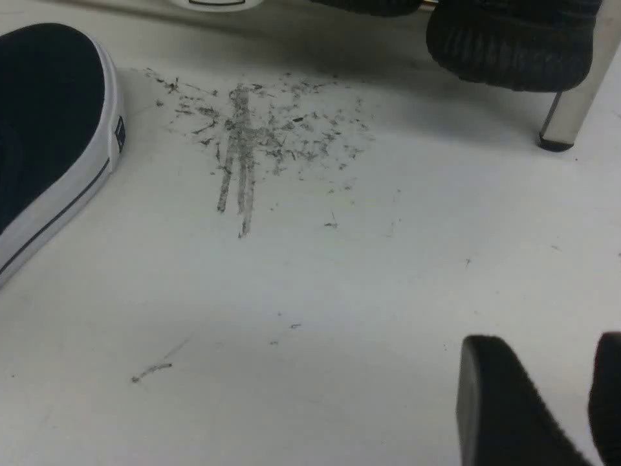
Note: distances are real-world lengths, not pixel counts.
How far do you reckon the spot at pixel (565, 115) is from the spot at pixel (323, 284)?

20.9 centimeters.

Okay, the spot at pixel (588, 387) versus the spot at pixel (53, 35): which one's closer to the camera?

The spot at pixel (588, 387).

How far is the spot at pixel (131, 216) from where the picture was taken?

30.6 centimeters.

Depth-wise, which is further back, the spot at pixel (323, 284) or the spot at pixel (147, 72)?

The spot at pixel (147, 72).

From the camera, how far is the spot at pixel (442, 312)?

28.0 centimeters.

